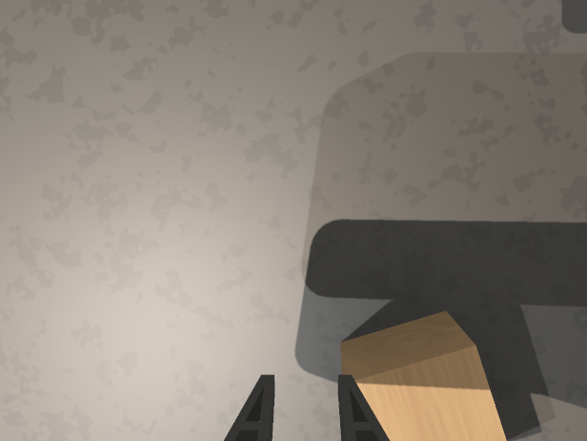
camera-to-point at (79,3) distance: 0.199 m
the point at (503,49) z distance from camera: 0.187 m
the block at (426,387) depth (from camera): 0.159 m
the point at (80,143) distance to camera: 0.204 m
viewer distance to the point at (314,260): 0.201 m
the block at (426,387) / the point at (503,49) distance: 0.131 m
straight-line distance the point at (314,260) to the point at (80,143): 0.112 m
